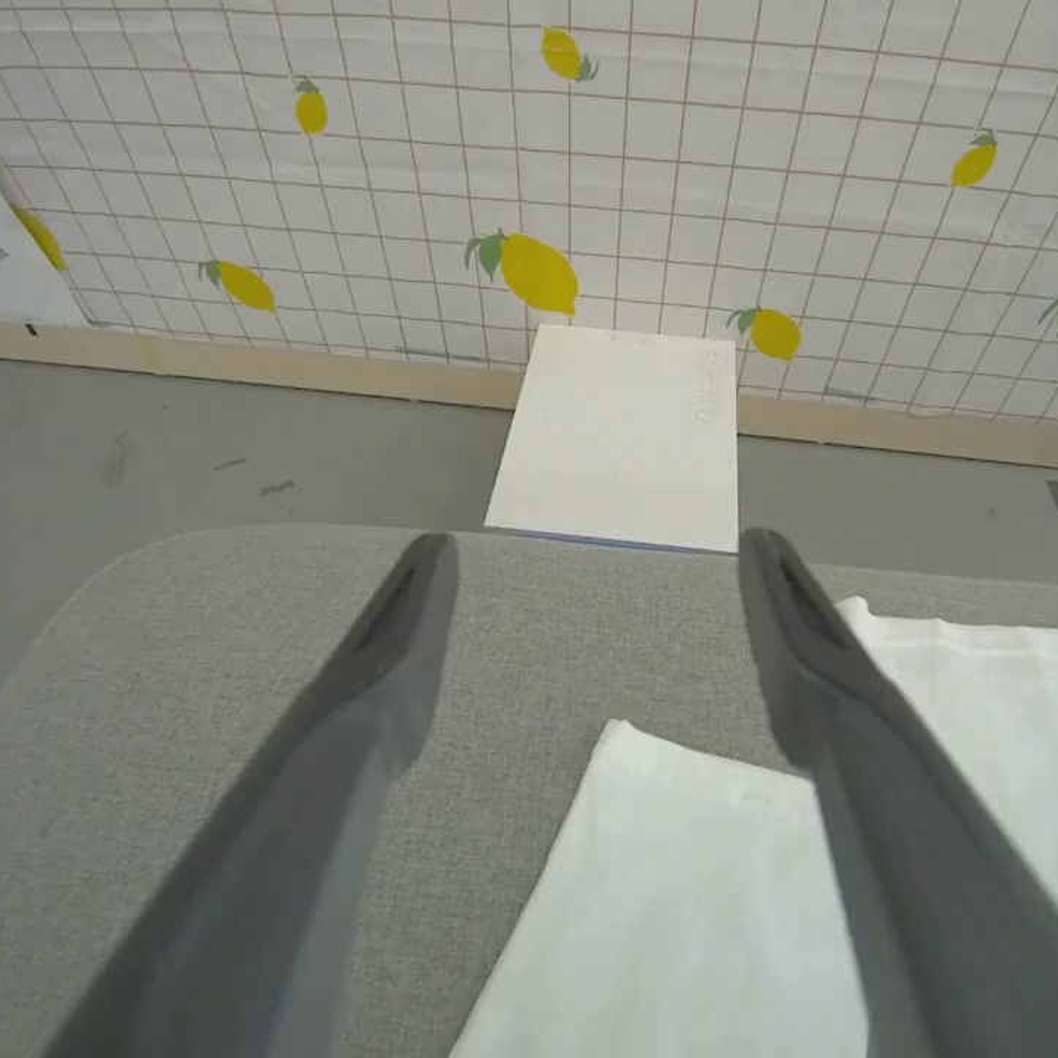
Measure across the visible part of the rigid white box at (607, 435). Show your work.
True size ~ 22.0 cm
Edge pixels: (510, 426), (737, 447)
Size in the image = sqrt((737 - 510)**2 + (447 - 426)**2) = 228 px
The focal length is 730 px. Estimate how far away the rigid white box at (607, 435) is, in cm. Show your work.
Depth = focal length * true size / size in the image = 730 * 22.0 / 228 = 70.4 cm
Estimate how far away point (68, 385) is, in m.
0.974
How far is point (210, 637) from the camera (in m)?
0.321
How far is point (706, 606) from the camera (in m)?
0.326
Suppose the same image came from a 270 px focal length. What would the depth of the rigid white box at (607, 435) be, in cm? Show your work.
Depth = focal length * true size / size in the image = 270 * 22.0 / 228 = 26.1 cm
